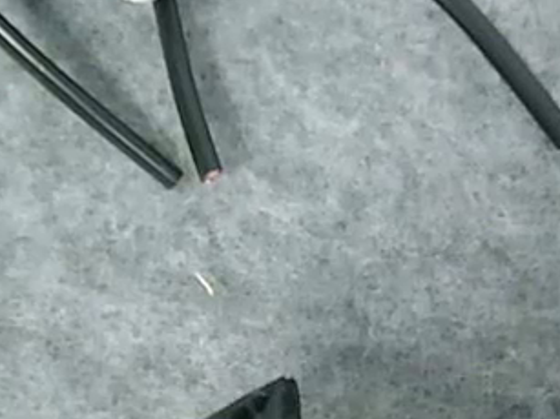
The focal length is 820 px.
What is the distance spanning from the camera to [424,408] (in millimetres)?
131

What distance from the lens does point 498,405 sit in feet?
0.43

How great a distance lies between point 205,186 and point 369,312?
0.03m

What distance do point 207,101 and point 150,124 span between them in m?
0.01

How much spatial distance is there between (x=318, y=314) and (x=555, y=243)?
42 mm

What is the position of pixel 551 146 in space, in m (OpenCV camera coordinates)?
(0.046, -0.011, 0.138)

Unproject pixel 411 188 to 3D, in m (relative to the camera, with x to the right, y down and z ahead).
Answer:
(0.022, -0.004, 0.137)

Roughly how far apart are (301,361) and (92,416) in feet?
0.11

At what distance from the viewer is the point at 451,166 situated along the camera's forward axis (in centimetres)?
13.8

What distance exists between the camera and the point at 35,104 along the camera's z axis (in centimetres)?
14.1

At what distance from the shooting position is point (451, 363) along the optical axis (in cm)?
13.2

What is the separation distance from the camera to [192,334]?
13.4cm

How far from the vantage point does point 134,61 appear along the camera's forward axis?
0.14 meters

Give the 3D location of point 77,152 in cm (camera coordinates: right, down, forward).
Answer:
(-3.3, -0.9, 14.0)

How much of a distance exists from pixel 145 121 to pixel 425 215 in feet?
0.16

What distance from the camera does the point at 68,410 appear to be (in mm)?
132

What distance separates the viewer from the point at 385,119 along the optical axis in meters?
0.14
